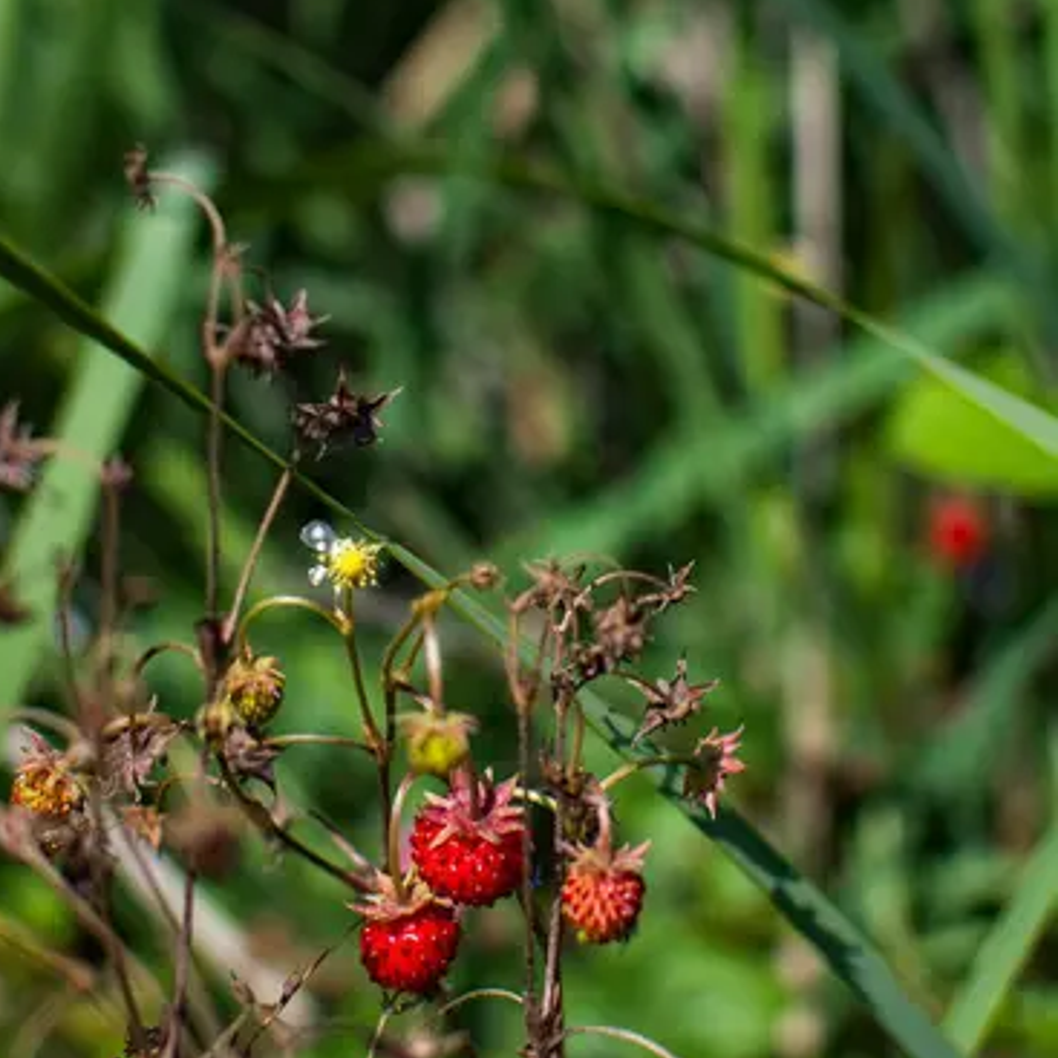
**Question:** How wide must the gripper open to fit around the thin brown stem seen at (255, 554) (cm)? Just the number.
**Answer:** 0.1

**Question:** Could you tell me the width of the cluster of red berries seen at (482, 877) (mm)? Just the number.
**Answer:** 28

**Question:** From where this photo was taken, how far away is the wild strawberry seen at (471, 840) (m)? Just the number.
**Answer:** 0.320

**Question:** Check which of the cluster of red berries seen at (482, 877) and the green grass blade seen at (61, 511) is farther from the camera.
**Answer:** green grass blade

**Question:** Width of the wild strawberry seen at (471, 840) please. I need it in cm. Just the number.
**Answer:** 1.1

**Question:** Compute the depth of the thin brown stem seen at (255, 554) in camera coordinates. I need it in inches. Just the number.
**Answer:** 12.5

